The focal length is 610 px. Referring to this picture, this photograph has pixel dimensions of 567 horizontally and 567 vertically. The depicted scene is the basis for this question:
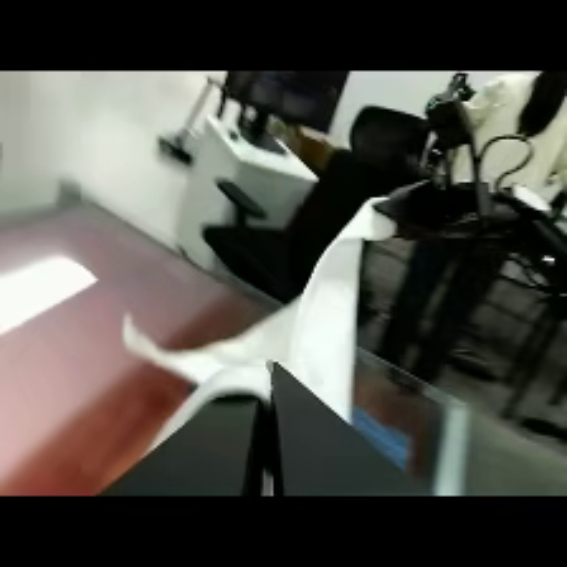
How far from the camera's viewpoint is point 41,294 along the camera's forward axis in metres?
1.009

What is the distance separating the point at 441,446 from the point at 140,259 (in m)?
0.688

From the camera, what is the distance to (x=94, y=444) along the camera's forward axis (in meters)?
0.804

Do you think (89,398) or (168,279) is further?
(168,279)

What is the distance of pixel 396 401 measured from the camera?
1.212 m

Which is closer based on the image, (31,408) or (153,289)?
(31,408)

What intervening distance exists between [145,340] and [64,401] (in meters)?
0.213

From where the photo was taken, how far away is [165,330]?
107.3 centimetres

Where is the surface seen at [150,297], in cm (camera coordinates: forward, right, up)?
(113.6, -21.3, -0.8)

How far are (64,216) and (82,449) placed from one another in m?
0.616

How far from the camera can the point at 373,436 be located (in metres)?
1.044

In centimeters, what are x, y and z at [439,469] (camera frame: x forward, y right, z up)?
(106.7, 30.7, -31.0)

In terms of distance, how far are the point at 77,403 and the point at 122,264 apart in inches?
15.71

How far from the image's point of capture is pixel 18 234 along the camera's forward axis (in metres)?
1.126

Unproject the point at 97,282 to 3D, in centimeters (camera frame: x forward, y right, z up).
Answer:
(110.0, -30.2, 2.0)

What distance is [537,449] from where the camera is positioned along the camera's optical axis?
126.6 cm

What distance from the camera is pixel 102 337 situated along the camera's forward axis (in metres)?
0.982

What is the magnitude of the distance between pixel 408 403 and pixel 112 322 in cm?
60.7

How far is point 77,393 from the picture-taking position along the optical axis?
0.861m

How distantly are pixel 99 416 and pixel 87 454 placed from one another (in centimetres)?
7.1
